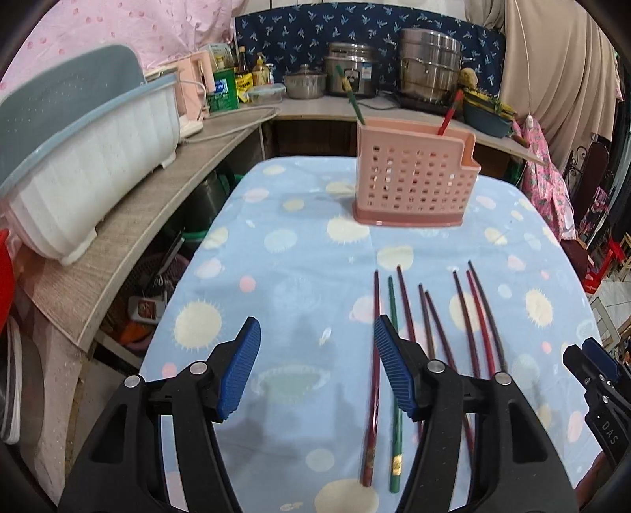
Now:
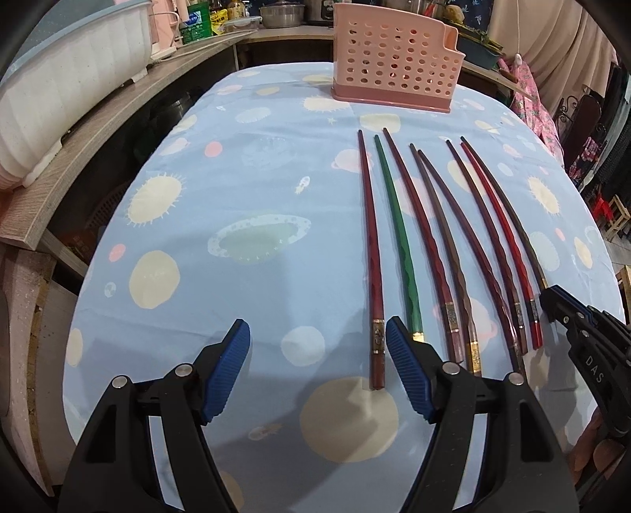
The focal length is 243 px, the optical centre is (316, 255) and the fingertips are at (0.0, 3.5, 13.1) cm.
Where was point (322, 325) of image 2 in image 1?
[333, 448]
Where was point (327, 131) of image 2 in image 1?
[347, 272]
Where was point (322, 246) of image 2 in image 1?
[337, 394]
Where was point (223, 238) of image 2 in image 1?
[262, 380]
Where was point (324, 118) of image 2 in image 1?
[345, 255]
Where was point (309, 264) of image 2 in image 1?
[327, 407]
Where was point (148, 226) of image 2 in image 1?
[195, 352]
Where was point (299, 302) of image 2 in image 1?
[318, 433]
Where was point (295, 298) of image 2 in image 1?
[316, 430]
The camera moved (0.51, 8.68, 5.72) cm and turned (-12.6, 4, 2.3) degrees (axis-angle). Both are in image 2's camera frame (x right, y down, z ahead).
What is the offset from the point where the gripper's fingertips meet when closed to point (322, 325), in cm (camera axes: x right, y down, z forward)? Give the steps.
In image 1: (333, 448)
Lens distortion: too large to triangulate
Depth ~ 13.7 cm
Right of the camera = (x - centre x) * depth / focal length = (322 - 316) * 13.7 / 243 = 0.3 cm
Down from the camera = (y - centre y) * depth / focal length = (325 - 255) * 13.7 / 243 = 3.9 cm
Offset = (right, down, depth) - fingertips = (0.3, 3.9, 13.7) - (0.0, 3.5, 13.1) = (0.3, 0.4, 0.6) cm
If I closed now, would that point be between the fingertips? yes
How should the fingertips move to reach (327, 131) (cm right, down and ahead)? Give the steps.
In image 1: (347, 272)
Lens distortion: too large to triangulate
Depth ~ 23.5 cm
Right of the camera ~ 1.2 cm
Down from the camera ~ -13.3 cm
Offset = (right, down, depth) - fingertips = (1.2, -13.3, 23.5) - (0.0, 3.5, 13.1) = (1.2, -16.8, 10.4) cm
If I closed now, would that point be between the fingertips? no
